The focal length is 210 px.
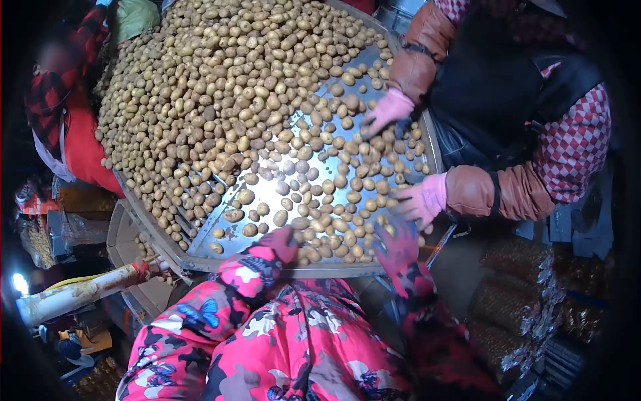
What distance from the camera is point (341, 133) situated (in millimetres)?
513

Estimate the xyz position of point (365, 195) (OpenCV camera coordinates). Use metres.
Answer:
(0.127, -0.020, 0.510)

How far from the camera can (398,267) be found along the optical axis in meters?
0.400

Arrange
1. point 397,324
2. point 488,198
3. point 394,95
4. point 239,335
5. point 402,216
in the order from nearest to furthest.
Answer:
point 239,335 → point 488,198 → point 397,324 → point 394,95 → point 402,216

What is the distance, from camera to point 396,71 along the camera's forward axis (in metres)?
0.358

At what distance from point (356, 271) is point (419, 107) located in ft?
1.535

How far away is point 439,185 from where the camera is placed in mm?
398

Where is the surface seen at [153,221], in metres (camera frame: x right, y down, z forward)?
(-0.464, 0.051, 0.451)

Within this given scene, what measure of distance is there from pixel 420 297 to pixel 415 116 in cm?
46.5

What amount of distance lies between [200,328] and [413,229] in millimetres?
478

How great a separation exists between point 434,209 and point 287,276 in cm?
37.5

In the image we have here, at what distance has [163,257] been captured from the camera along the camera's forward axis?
1.430ft

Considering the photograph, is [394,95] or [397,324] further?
[394,95]

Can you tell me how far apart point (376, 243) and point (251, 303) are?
0.310 meters

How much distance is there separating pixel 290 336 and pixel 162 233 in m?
0.471

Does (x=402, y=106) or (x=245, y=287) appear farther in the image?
(x=402, y=106)

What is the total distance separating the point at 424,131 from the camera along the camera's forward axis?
0.479 meters

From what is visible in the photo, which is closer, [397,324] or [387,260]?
[397,324]

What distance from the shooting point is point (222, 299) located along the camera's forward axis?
27.1 cm

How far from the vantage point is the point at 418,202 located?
42.6 centimetres

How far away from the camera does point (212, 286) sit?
11.20 inches

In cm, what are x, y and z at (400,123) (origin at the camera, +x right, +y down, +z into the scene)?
(20.5, -19.1, 43.7)

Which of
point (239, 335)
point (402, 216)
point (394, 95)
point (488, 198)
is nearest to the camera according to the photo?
point (239, 335)
